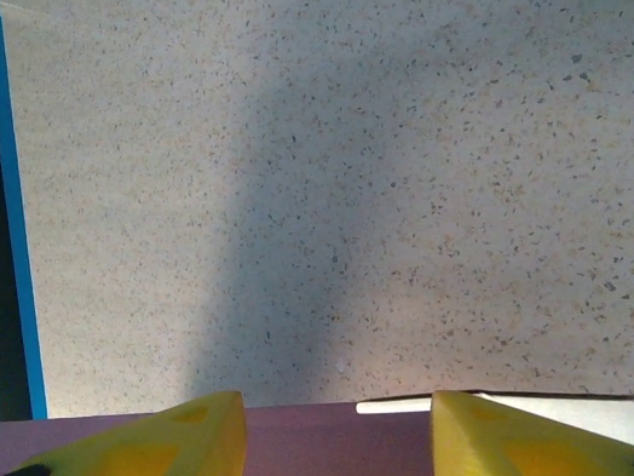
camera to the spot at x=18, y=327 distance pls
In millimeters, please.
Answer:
642
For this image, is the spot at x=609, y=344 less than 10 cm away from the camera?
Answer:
No
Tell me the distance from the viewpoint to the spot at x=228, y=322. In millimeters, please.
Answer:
374
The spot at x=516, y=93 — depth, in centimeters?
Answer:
22.9
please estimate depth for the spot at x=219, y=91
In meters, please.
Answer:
0.354
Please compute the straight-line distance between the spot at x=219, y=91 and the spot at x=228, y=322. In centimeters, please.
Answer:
17.7
